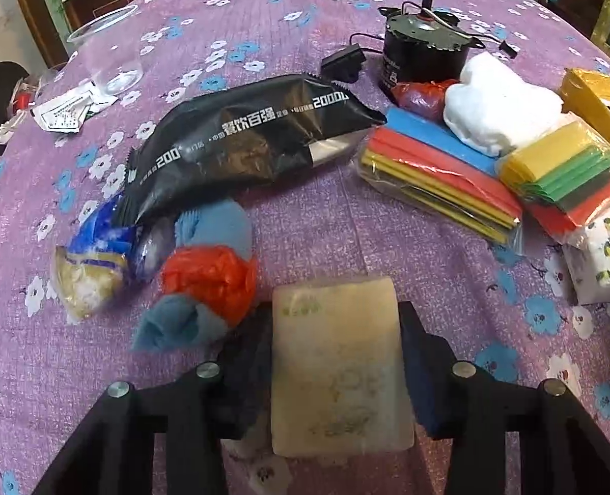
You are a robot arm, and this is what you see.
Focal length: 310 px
What's the distance to the beige soft pack at column 337, row 364 from the camera position in centimeters?
=> 10 centimetres.
Compare the depth of the cup at column 106, row 49 and the surface at column 178, row 296; which is closer to the camera?
=> The surface at column 178, row 296.
Could you estimate how far the white cloth at column 500, row 110 is from the camera in centimeters?
=> 12 centimetres.
what is distance of the red bag at column 210, row 278 to the camera
Use centimeters.
=> 10 centimetres.
The black motor at column 419, row 44 vs the surface at column 509, row 379: how much deeper into the scene is the first in centimeters?
=> 4 centimetres.
